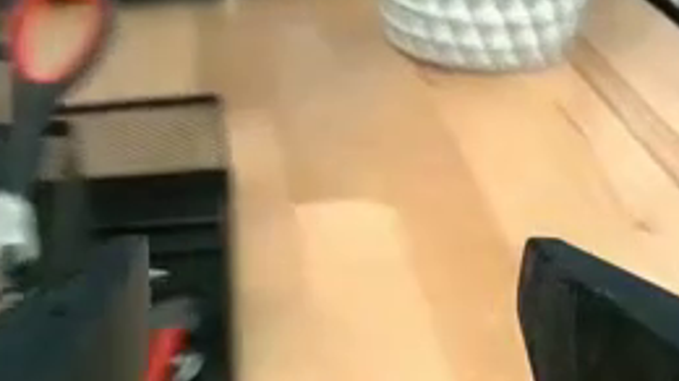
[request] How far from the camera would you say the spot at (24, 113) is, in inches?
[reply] 11.2
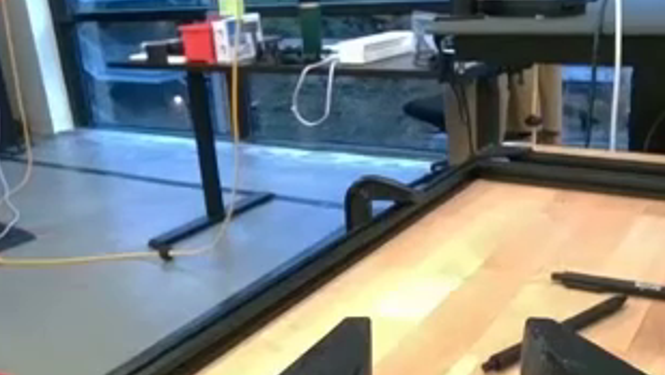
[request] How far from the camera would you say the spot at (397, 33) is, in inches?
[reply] 86.1
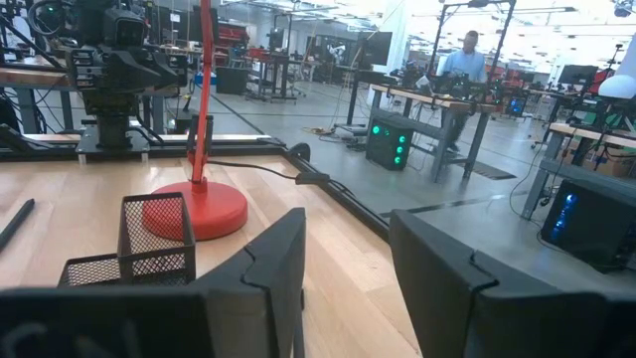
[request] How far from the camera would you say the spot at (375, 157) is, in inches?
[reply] 142.3
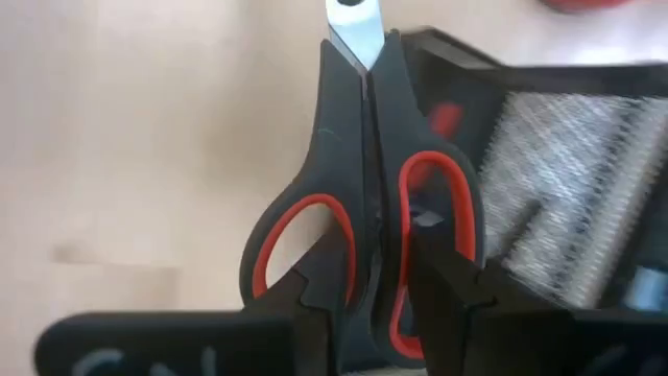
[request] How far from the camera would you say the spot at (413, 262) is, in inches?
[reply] 2.9
